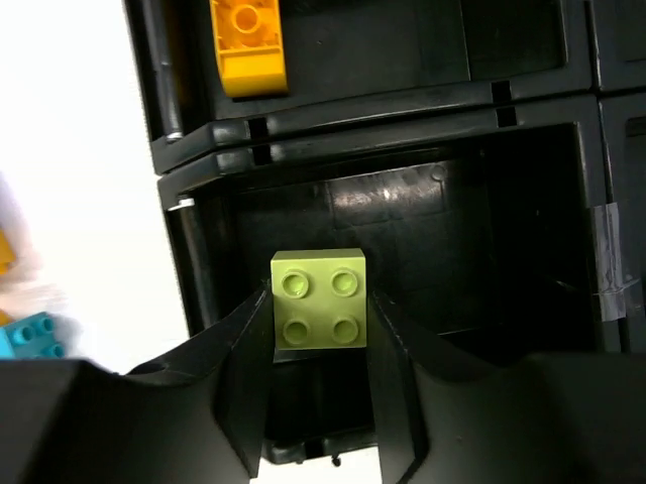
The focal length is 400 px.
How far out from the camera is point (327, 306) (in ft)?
0.442

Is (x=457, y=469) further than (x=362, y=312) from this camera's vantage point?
No

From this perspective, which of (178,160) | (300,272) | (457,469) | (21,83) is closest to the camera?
(457,469)

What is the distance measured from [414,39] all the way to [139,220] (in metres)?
0.179

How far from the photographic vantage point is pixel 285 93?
0.210 metres

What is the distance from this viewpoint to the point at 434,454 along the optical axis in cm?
6.1

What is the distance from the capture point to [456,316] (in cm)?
22.3

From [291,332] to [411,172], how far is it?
0.400 ft

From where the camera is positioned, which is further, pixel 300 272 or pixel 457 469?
pixel 300 272

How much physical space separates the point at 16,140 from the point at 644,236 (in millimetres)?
348

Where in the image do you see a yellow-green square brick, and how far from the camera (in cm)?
(318, 297), 13.4 cm

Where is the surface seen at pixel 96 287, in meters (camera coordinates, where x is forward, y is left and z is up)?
(0.219, 0.124, -0.026)

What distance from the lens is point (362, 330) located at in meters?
0.135

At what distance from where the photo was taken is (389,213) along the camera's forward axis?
0.219 meters

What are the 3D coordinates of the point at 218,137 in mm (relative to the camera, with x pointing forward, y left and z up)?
(140, 36, 36)

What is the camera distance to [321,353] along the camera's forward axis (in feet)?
0.729

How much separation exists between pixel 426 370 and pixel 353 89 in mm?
178

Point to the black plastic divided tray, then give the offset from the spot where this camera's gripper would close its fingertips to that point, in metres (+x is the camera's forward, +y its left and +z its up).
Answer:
(404, 109), offset (-0.009, -0.030, 0.067)

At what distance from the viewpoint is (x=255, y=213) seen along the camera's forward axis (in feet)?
0.714
